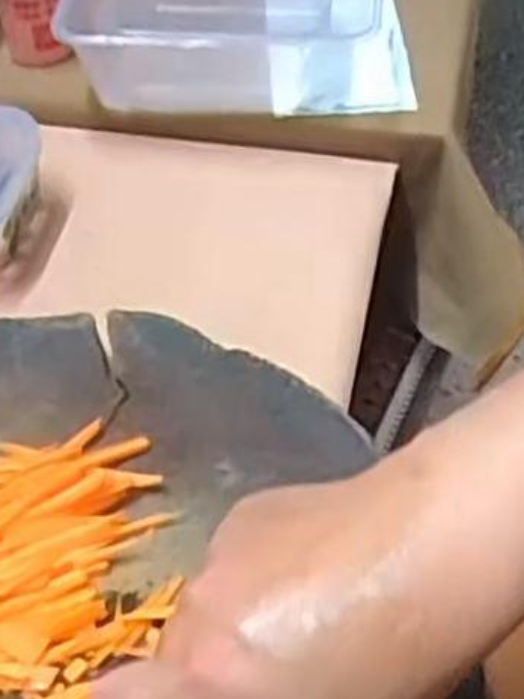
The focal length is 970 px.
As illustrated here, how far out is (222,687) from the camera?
25.7cm

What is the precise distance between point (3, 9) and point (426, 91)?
39.6cm

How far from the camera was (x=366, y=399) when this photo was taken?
74.1 centimetres

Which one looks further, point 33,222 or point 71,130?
point 71,130

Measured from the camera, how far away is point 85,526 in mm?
402

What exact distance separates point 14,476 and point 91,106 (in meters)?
0.32

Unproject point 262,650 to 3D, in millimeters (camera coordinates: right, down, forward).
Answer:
(0, 81, 256)

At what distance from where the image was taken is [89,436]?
436mm

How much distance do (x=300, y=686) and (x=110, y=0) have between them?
21.50 inches

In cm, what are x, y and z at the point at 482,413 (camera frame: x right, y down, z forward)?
(6.2, 1.8, 27.9)

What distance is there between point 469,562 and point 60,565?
196 mm

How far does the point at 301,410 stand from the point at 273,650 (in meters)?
0.20

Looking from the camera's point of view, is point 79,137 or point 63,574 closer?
point 63,574

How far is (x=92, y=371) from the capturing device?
0.47m

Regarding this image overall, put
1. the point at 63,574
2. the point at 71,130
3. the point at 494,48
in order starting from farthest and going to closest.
1. the point at 494,48
2. the point at 71,130
3. the point at 63,574

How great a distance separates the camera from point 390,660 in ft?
0.82

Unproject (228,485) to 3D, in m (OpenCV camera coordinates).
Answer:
(-0.015, 0.060, 0.424)

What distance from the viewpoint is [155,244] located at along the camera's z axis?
694 millimetres

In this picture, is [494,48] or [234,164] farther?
[494,48]

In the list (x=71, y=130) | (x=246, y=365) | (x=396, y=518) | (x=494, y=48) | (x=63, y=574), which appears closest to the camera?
(x=396, y=518)

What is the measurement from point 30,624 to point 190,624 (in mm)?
132

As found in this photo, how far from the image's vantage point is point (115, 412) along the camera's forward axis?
448mm

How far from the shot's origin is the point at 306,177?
643mm
